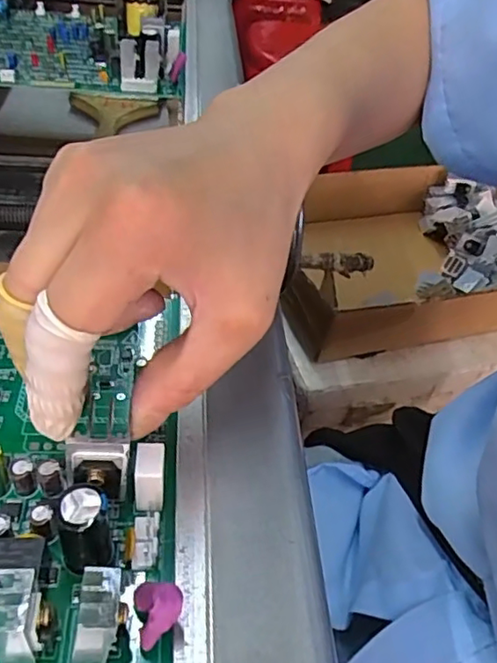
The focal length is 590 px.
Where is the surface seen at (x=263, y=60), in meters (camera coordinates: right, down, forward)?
(0.036, -0.657, 1.423)

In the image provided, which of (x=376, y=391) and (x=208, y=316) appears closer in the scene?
(x=208, y=316)

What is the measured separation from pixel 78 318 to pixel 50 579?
0.299 feet

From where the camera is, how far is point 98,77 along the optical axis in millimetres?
472

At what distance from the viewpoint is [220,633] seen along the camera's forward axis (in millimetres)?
174

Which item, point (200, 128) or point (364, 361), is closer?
point (200, 128)

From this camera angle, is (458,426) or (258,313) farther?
(458,426)

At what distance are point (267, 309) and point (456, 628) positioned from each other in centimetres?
17.6

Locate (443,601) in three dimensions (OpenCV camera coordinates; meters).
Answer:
(0.088, 0.122, 0.274)

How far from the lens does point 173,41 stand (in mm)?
508

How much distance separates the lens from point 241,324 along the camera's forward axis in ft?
0.596

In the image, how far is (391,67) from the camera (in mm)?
289

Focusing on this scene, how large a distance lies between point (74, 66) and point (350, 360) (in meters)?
0.382

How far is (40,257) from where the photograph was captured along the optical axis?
0.542 feet

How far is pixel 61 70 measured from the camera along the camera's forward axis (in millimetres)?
483

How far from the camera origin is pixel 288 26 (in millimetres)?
1805

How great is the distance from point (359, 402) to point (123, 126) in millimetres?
384

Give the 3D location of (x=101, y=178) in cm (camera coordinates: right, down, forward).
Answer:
(-4.0, -4.1, 15.8)

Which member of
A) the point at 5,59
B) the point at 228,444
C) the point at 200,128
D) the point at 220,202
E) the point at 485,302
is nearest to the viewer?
the point at 220,202

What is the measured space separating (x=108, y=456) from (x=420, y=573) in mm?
176

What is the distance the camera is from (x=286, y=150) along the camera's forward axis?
203mm

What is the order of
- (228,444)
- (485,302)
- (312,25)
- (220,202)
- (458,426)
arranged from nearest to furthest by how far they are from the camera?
(220,202) → (228,444) → (458,426) → (485,302) → (312,25)

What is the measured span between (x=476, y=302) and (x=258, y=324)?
482 mm
